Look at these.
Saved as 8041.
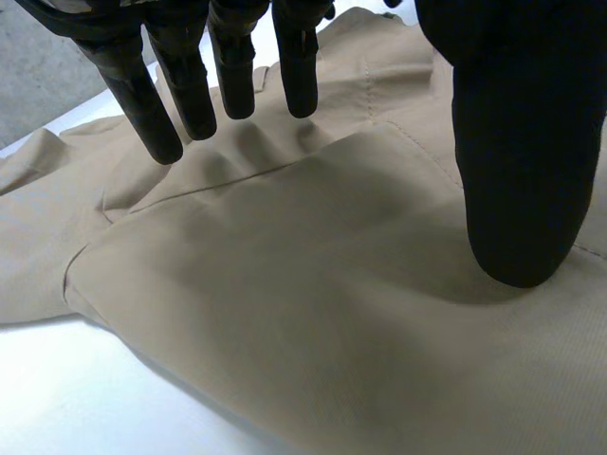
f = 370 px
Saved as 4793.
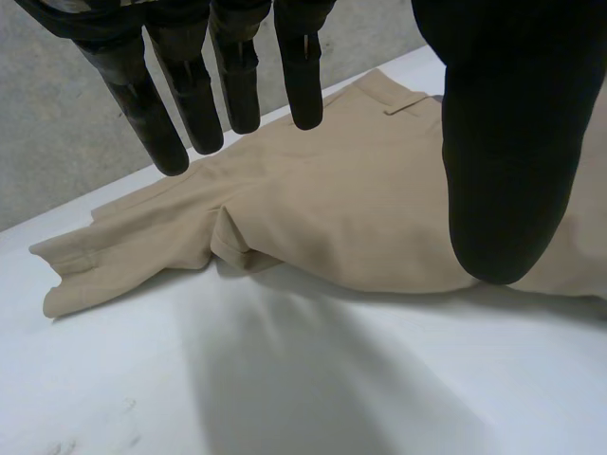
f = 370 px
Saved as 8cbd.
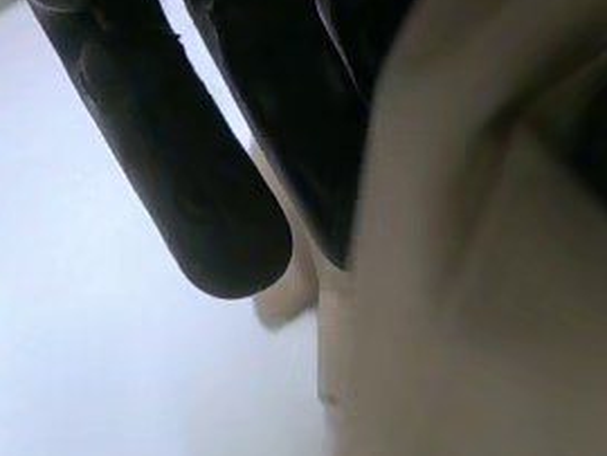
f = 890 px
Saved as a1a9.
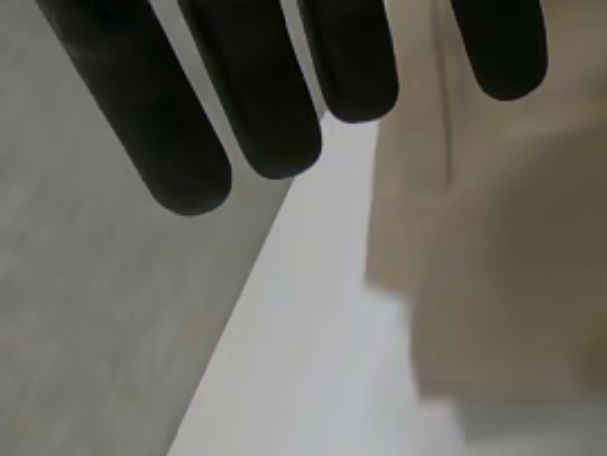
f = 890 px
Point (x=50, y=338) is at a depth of 55.0 cm.
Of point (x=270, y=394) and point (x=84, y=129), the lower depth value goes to point (x=270, y=394).
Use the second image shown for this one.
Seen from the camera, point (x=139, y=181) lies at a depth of 65.0 cm.
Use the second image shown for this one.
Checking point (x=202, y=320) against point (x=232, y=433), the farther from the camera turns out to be point (x=202, y=320).
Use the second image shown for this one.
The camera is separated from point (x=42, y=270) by 42.0 cm.
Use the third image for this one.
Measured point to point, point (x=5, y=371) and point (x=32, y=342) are 1.5 cm apart.
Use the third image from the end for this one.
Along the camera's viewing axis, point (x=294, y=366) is 19.3 cm out.
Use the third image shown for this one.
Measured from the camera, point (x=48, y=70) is 59.8 cm away.
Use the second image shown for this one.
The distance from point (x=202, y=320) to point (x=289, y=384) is 8.8 cm.
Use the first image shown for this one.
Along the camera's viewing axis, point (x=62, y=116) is 68.3 cm out.
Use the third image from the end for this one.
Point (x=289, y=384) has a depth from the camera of 18.5 cm.
